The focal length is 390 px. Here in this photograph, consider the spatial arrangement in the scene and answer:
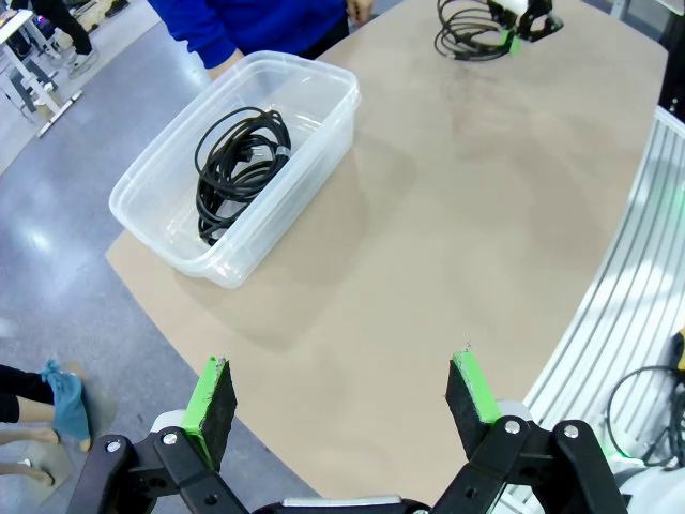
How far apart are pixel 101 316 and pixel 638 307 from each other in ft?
6.278

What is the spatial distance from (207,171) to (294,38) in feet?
1.714

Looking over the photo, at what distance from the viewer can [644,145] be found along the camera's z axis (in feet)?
1.673

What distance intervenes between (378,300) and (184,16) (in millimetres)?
669

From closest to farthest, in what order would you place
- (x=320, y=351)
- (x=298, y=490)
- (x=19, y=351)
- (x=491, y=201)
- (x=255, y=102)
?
(x=320, y=351)
(x=491, y=201)
(x=255, y=102)
(x=298, y=490)
(x=19, y=351)

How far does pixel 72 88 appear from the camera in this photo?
2480 mm

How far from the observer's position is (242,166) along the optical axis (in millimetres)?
570

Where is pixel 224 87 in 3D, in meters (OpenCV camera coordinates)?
(-0.174, -0.260, 0.516)

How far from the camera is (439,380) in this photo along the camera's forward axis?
1.357 feet

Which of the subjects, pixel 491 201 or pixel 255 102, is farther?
pixel 255 102

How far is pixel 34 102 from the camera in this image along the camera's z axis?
227.2 cm

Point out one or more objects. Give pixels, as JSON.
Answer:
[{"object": "clear plastic bin", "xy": [322, 123]}]

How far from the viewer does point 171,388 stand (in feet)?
4.452

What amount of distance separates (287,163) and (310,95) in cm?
18.5

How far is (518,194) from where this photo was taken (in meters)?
0.498

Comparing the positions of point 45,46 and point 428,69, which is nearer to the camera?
point 428,69

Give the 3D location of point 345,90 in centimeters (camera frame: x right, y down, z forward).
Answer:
(0.5, -23.3, 49.0)

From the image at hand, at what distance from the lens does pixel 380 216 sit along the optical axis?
50.9 centimetres
